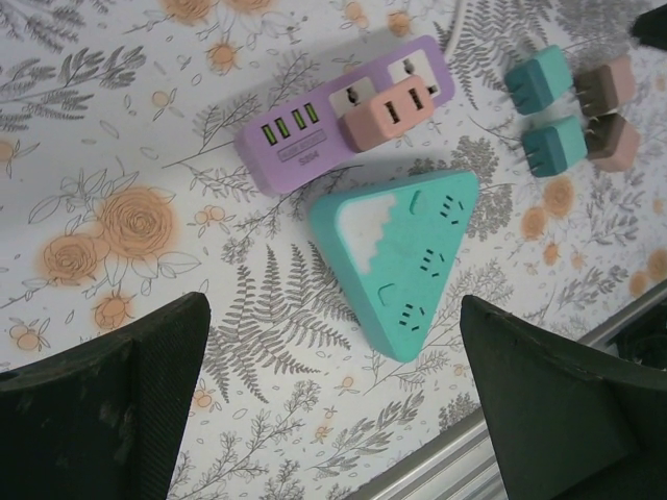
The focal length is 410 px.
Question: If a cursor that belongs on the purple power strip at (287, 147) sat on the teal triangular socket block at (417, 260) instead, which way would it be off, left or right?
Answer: Right.

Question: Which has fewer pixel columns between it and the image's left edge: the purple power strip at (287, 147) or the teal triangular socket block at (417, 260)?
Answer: The purple power strip.

